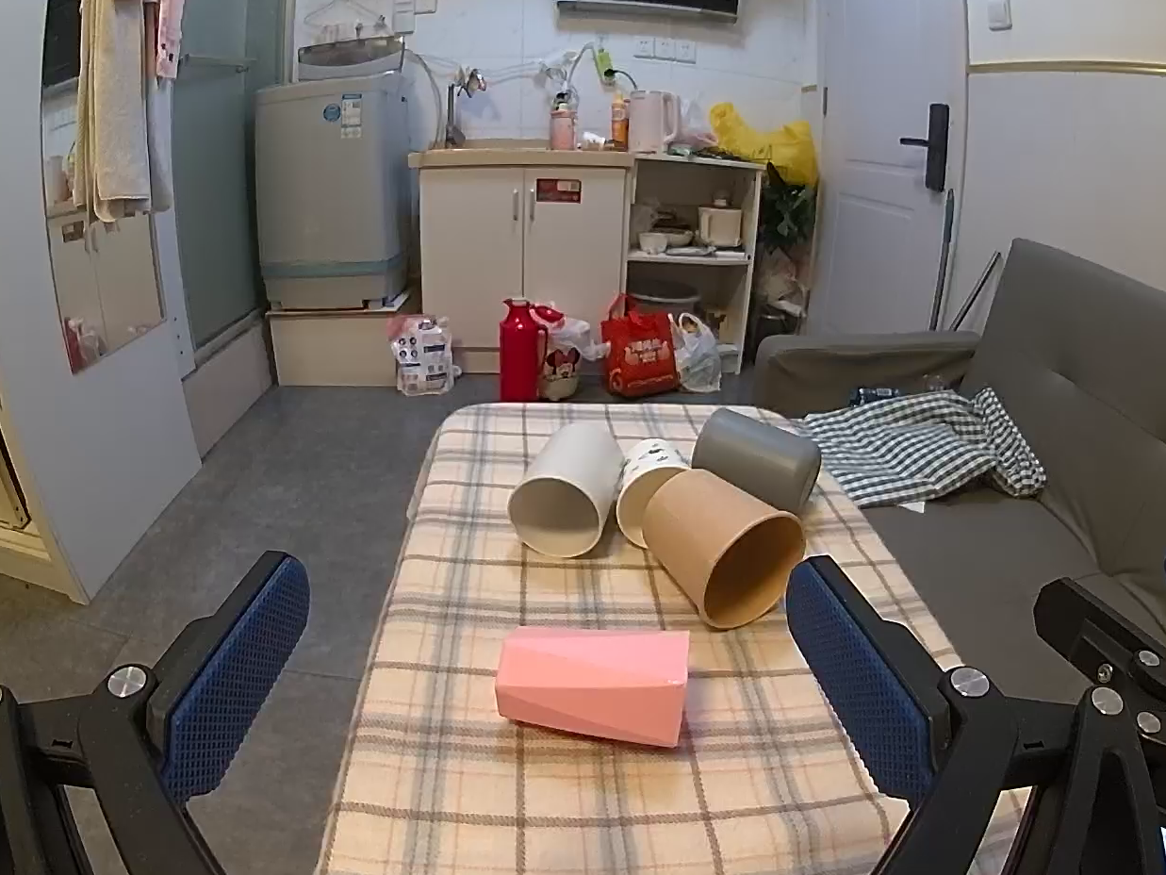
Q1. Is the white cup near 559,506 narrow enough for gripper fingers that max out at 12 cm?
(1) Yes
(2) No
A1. (1)

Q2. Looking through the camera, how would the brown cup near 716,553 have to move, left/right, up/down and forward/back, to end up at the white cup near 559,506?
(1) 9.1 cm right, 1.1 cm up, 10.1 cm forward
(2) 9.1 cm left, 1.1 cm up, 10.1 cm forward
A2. (2)

